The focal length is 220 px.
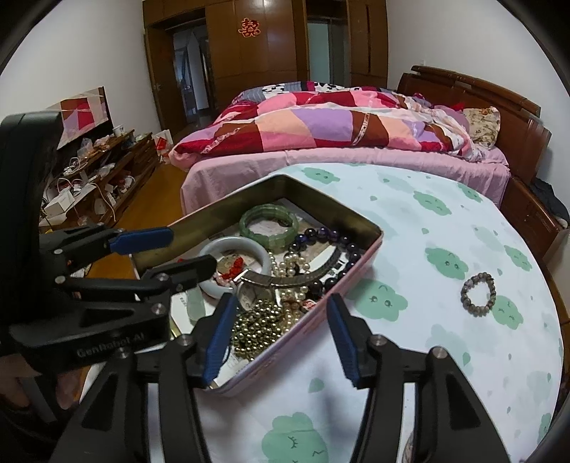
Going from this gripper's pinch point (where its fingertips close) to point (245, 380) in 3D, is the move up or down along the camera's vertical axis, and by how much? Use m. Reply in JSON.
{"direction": "down", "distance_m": 0.048}

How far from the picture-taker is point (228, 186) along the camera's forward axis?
818mm

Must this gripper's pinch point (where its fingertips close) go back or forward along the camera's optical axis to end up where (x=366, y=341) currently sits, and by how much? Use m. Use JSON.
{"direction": "back", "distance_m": 0.052}

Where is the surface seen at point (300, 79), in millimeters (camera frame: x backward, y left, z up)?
(-2420, -316, 2300)

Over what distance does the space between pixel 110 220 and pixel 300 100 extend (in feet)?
4.917

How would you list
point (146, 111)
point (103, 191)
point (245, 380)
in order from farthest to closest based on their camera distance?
point (146, 111)
point (103, 191)
point (245, 380)

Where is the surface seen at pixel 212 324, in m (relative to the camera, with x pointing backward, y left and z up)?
(-0.090, 0.029, -0.036)

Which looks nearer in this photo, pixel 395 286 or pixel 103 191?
pixel 395 286

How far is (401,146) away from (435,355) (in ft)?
3.352

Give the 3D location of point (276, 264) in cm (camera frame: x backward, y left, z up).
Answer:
(-21.9, 0.2, -2.1)

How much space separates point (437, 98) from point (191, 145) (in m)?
2.214

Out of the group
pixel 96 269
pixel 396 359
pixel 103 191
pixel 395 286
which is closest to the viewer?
pixel 396 359

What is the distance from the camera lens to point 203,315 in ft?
0.569

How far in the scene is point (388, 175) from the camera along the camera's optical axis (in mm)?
333

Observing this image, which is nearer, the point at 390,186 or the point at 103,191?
the point at 390,186

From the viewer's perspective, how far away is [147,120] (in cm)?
220.2

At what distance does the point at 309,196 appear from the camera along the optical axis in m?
0.248

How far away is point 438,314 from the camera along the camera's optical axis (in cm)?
16.4

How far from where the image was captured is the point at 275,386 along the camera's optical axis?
13.8cm

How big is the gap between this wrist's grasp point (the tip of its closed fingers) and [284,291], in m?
0.052

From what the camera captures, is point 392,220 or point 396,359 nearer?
point 396,359

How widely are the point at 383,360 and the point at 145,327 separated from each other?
0.311 ft

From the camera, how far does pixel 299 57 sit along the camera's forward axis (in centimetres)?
218.5

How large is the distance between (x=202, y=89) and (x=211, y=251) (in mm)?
4941

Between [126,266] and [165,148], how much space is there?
1.976 m

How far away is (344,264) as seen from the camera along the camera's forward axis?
0.216 meters

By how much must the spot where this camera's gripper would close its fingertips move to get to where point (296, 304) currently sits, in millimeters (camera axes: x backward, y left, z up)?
(-44, -14, -14)
